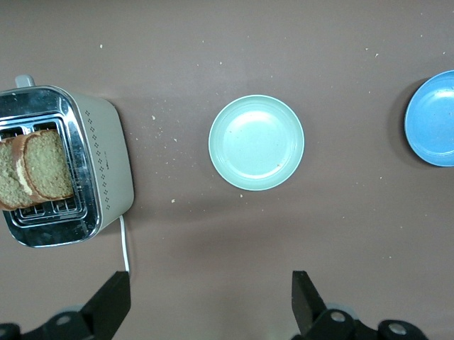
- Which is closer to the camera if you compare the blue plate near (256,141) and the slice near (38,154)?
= slice
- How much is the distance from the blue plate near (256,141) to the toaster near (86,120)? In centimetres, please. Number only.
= 32.3
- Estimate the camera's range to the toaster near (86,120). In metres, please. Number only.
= 0.431
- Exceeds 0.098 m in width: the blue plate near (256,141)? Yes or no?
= yes
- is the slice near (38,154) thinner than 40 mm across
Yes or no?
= no
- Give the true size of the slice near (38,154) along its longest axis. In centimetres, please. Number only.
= 10.0
